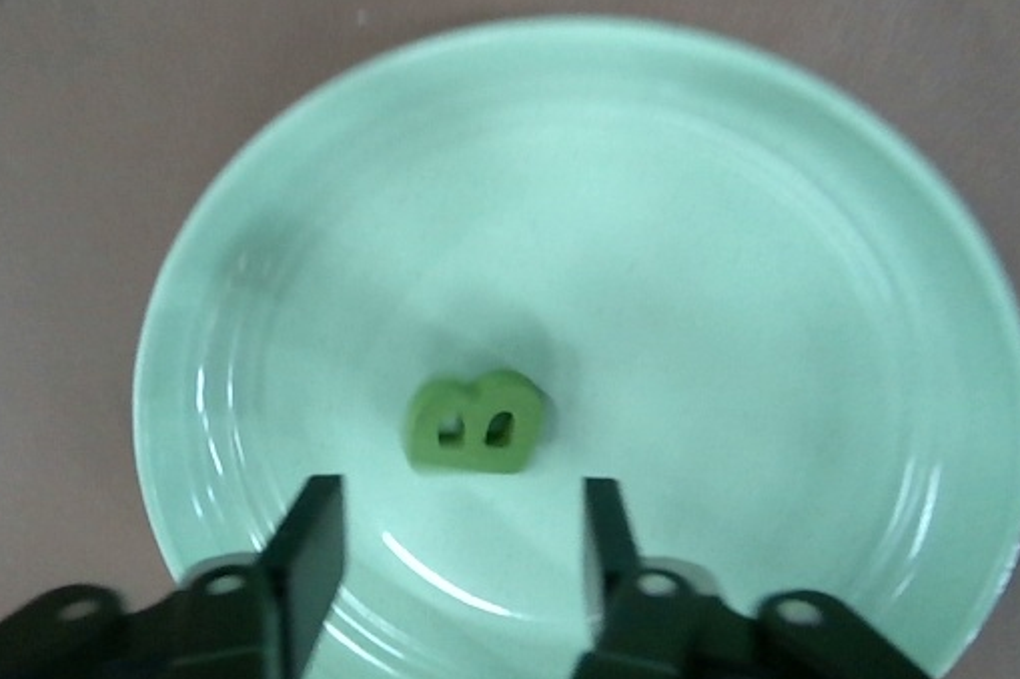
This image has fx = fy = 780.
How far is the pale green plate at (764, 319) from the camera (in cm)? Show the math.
True span ≈ 18.8 cm
Edge pixels: (135, 420), (1016, 310)
Span in the image = √((1016 - 135)² + (420 - 310)²) = 888 px
Depth = focal length × true span / span in the image = 780 × 18.8 / 888 = 16.5 cm
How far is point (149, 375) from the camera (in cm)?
17.2
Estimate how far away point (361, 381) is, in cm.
19.3
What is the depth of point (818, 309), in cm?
17.7
